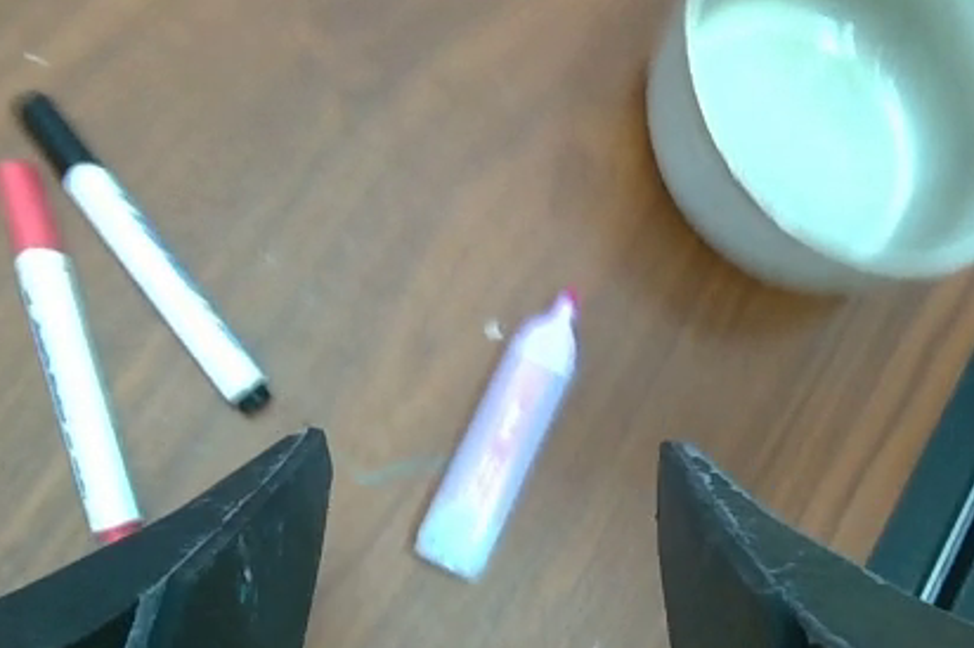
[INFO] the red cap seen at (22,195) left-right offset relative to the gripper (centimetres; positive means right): -15
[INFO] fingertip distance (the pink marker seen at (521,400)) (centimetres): 16
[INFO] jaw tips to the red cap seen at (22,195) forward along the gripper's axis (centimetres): 13
